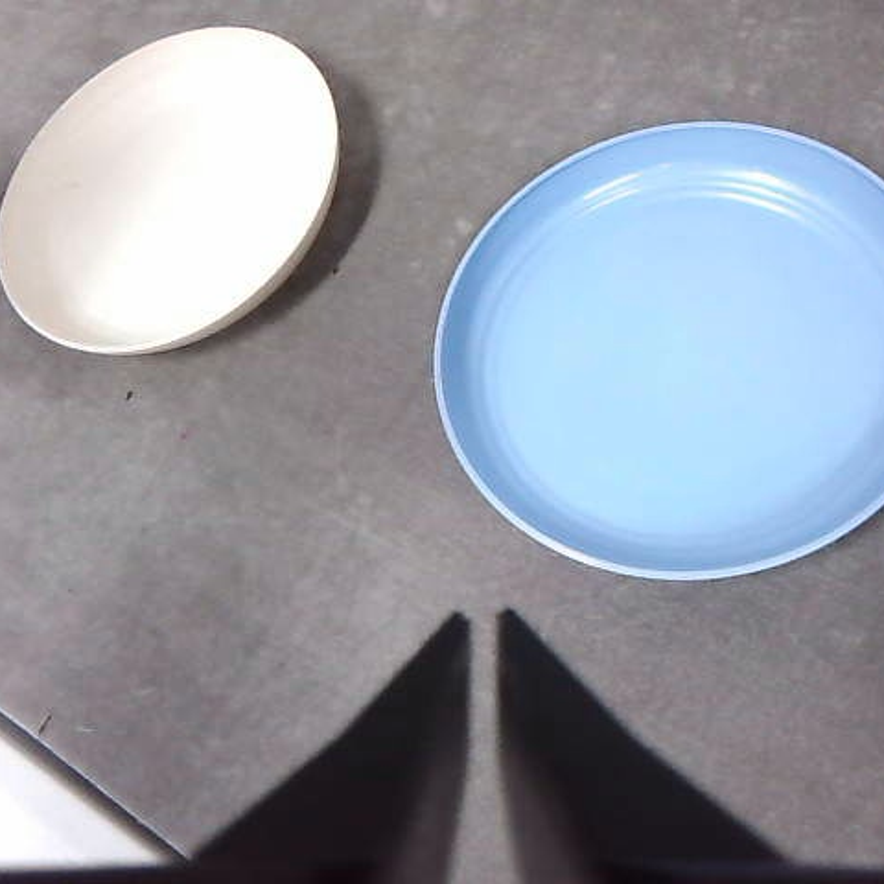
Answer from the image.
Q: Hey, is the hand aimed at the blue plate seen at (700, 348) to within about 1.6 inches? (yes/no)
A: no
Q: Q: lateral offset of the white plate seen at (168, 190) from the end effector's fingertips. In inches, please. Roughly is fine. Reply in plain English.
A: Something like 7 inches to the left.
Q: If the end effector travels 22 inches straight along where it's pointed, does it stop short of the white plate seen at (168, 190)? (yes/no)
A: no
